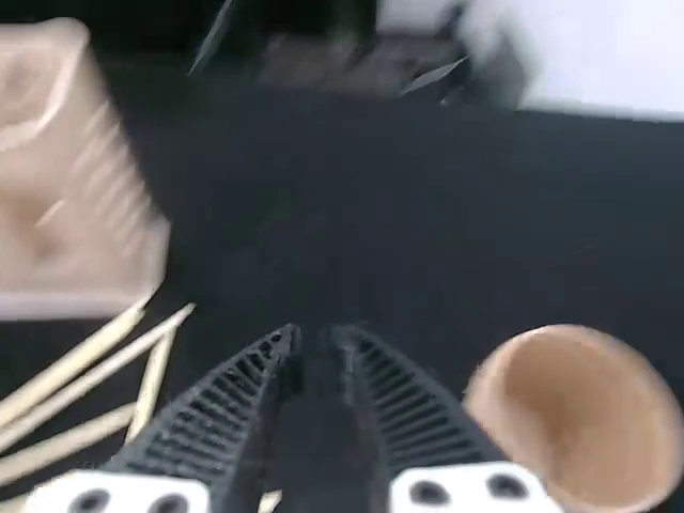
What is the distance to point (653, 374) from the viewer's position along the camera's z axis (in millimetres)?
305

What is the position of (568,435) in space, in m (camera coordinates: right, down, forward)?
(0.124, 0.099, 0.260)

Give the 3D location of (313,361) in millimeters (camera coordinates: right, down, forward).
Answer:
(-13, 69, 296)

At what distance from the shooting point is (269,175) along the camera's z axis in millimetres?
358

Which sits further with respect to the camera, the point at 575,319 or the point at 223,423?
the point at 575,319

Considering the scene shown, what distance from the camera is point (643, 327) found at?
1.049 ft

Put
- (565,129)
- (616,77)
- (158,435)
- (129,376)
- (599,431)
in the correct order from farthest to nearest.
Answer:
(616,77) > (565,129) > (129,376) > (599,431) > (158,435)

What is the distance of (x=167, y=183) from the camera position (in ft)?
1.149

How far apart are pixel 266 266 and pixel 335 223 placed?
0.057 meters

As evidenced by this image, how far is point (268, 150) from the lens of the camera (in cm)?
36.9

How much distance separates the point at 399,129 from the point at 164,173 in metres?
0.183

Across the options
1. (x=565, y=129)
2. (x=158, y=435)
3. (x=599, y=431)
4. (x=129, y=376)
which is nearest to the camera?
(x=158, y=435)

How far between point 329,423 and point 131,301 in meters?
0.145

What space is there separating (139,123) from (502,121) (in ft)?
0.943

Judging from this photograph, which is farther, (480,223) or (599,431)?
(480,223)

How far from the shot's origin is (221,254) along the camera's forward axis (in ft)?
1.069

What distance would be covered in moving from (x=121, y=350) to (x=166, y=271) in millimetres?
55

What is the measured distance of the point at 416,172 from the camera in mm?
367

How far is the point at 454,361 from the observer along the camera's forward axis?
0.302m

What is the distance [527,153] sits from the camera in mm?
382

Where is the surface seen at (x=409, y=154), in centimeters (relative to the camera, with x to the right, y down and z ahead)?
(5.7, -7.3, 37.5)

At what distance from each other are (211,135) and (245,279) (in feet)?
0.412
